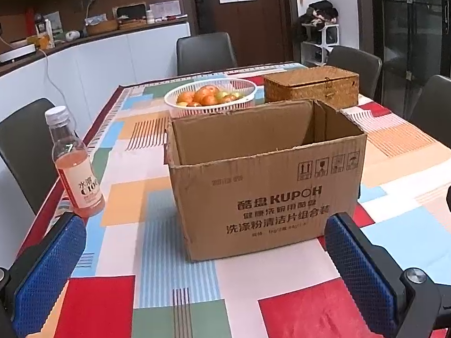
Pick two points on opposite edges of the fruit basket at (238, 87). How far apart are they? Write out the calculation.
True span ≈ 26.2 cm
Edge pixels: (165, 101), (255, 91)
Span in pixels = √((255 - 165)² + (101 - 91)²) = 91 px
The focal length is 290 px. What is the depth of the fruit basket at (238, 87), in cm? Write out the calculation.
Depth = focal length × true span / span in pixels = 290 × 26.2 / 91 = 83.5 cm
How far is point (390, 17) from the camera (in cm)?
161.0
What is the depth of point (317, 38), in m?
2.244
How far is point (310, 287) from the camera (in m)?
0.296
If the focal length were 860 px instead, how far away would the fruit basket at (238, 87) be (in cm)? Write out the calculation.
Depth = focal length × true span / span in pixels = 860 × 26.2 / 91 = 247.6 cm
